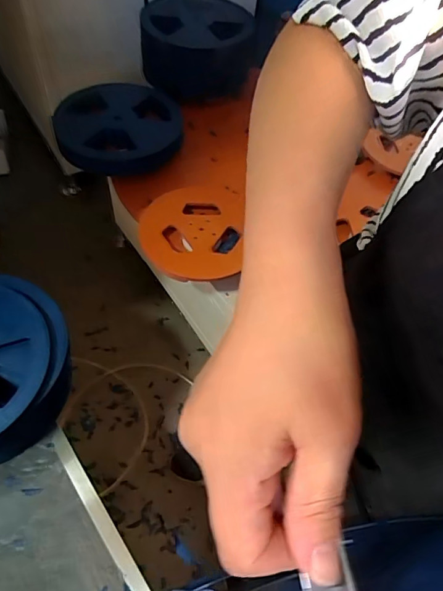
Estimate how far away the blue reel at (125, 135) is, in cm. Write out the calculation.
Endpoints: (53, 129), (183, 129)
Actual span ≈ 32.8 cm
Apparent span = 183 - 53 = 130 px
Focal length ≈ 450 px
Distance = focal length · actual span / apparent span = 450 · 32.8 / 130 = 113.5 cm
